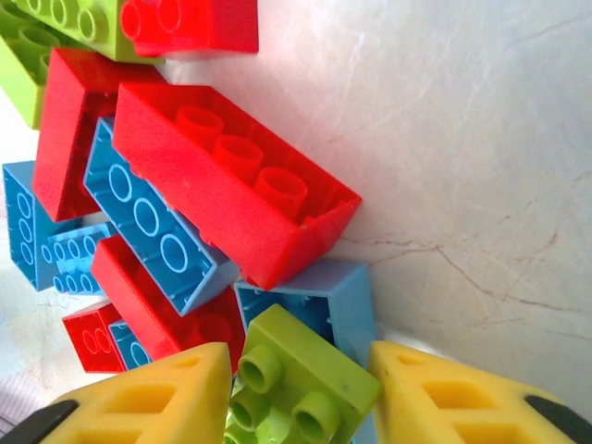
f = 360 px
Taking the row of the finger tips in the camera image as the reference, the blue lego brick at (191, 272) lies above it.
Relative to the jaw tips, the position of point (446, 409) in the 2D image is lower.
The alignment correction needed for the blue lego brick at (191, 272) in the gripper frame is 3.4 centimeters to the left and 0.6 centimeters up.
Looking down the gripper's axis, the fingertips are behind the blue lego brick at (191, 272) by 3.1 centimeters.
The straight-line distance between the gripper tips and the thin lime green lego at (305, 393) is 1.2 centimeters.
